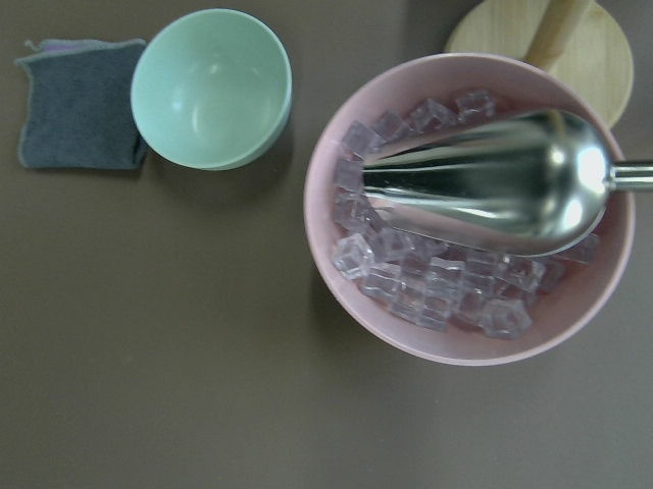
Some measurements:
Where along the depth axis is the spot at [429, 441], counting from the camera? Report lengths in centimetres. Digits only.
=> 36.8
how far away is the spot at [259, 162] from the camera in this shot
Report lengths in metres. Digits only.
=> 0.423
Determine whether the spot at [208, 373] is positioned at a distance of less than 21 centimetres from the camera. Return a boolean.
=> False
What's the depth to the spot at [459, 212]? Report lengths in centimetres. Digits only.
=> 29.3
